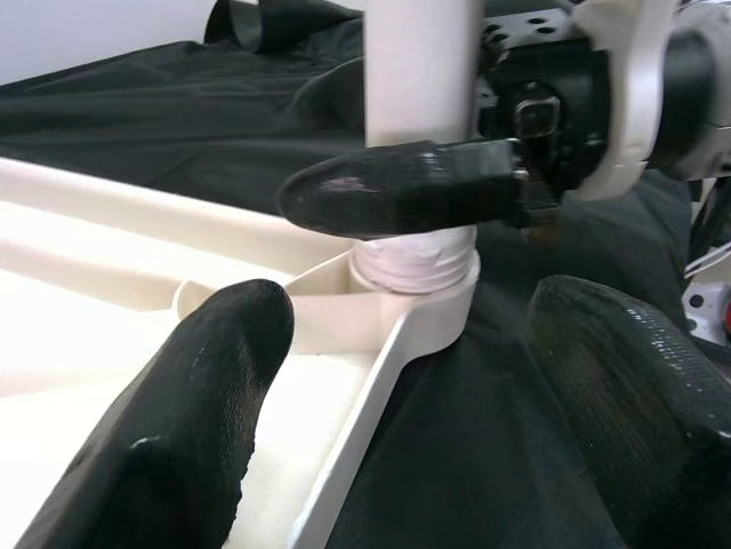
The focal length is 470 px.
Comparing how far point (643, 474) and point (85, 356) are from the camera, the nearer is point (643, 474).
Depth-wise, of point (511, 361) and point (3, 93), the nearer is point (511, 361).
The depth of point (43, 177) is 23.3 cm.
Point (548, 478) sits 15.1 cm from the camera.
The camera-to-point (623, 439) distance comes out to 6.8 cm.
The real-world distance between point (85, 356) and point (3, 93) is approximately 38.1 cm.
